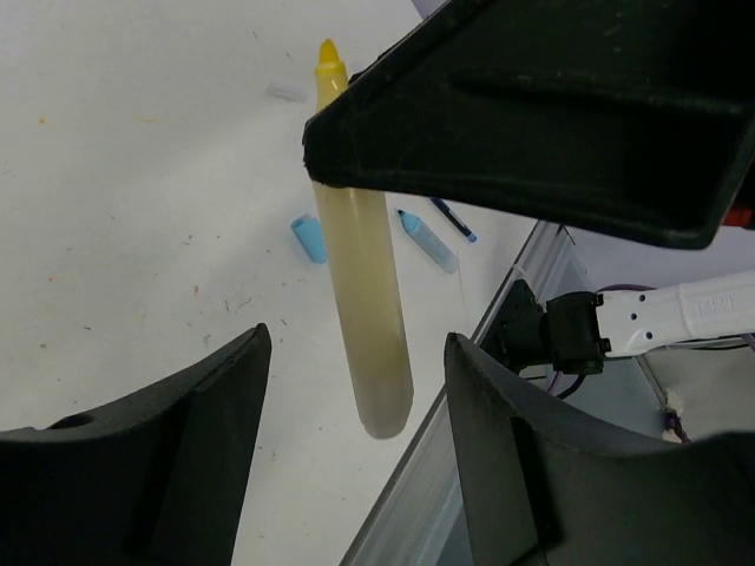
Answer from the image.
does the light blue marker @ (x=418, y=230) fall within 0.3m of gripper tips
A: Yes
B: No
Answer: B
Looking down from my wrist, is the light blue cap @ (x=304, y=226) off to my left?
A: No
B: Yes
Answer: B
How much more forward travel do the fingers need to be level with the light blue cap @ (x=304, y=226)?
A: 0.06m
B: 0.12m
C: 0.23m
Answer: C
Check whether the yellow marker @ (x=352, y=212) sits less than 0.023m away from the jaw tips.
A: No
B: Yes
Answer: A
